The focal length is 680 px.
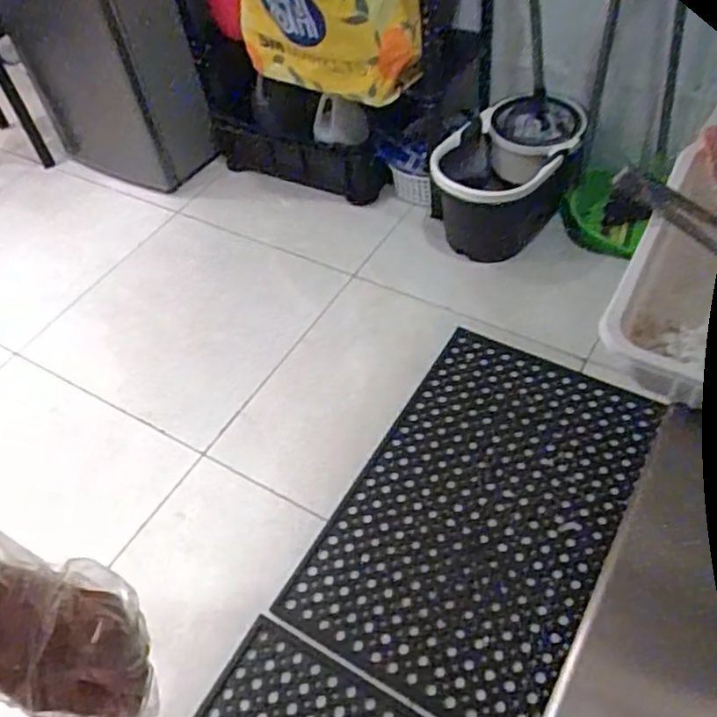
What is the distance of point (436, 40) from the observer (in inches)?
63.53

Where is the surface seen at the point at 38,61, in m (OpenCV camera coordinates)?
(-1.020, -0.945, 2.165)

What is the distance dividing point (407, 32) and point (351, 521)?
1.04 meters

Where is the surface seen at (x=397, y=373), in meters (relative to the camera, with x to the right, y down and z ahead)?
(0.086, 0.034, 1.498)

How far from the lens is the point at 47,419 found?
5.021 feet

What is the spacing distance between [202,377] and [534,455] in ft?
2.52

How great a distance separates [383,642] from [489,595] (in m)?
0.20

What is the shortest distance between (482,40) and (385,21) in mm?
466

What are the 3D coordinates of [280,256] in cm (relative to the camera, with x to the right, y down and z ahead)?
(-20.8, -27.3, 181.5)

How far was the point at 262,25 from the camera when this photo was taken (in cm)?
151.4

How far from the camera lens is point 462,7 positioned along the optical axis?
1.76m

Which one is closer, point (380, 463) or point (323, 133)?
point (380, 463)

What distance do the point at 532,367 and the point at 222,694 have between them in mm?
875

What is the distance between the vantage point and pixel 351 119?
1.71 metres

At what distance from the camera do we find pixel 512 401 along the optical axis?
142.2 cm

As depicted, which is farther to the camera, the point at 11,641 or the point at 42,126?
the point at 42,126

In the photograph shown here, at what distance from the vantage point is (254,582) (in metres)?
1.23

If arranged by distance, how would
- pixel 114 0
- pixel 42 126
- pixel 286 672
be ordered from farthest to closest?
1. pixel 42 126
2. pixel 114 0
3. pixel 286 672

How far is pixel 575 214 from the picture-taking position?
5.929 ft

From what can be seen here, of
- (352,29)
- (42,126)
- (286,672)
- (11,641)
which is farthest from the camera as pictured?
(42,126)

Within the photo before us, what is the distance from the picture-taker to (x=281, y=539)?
1.27 m

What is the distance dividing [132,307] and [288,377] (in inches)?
18.64

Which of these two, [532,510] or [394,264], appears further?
[394,264]
